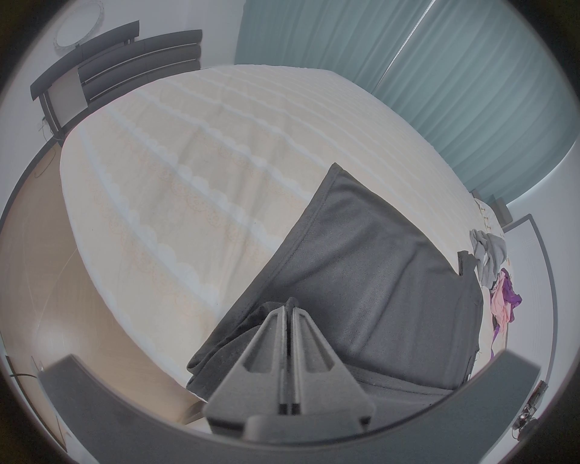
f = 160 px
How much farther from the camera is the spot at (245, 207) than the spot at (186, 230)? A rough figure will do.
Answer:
It's 27 mm farther away.
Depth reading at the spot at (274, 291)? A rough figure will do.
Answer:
Around 134 mm.
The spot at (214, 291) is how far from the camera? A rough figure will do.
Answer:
The camera is 123 mm from the spot at (214, 291).
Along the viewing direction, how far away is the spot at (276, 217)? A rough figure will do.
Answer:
It's about 169 mm away.
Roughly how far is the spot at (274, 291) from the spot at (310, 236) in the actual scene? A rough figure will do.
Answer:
I get 68 mm.
